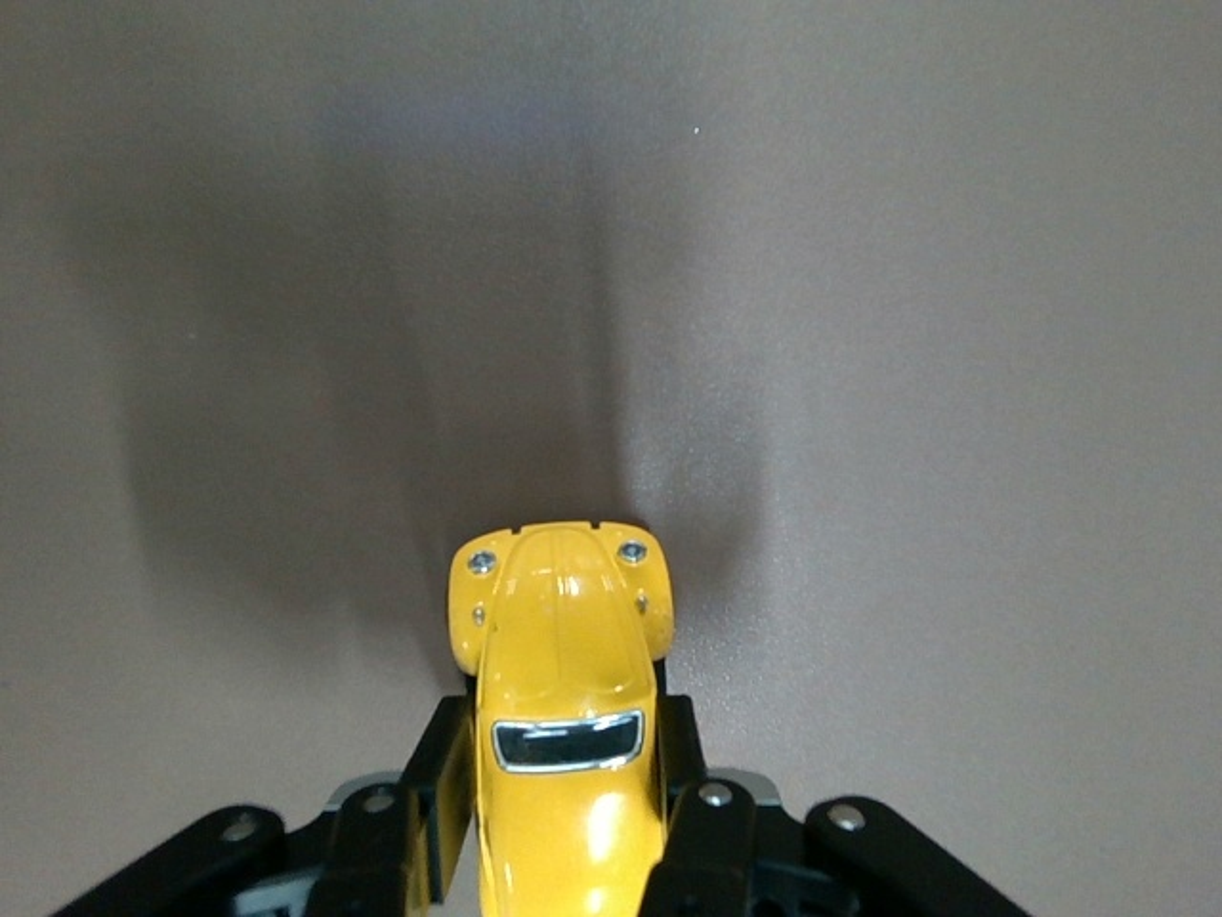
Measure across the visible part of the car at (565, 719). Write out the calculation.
Physical size ≈ 3.3 cm
Endpoints: (474, 719), (655, 719)
Size in the image = 655 − 474 = 181 px
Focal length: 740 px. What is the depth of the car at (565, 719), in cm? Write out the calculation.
Depth = focal length × physical size ÷ size in the image = 740 × 3.3 ÷ 181 = 13.5 cm
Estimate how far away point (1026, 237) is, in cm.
16.0
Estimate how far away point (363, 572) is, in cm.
16.2
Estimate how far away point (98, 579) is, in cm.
15.9
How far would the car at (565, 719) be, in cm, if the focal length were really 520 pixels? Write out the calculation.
Depth = focal length × physical size ÷ size in the image = 520 × 3.3 ÷ 181 = 9.5 cm
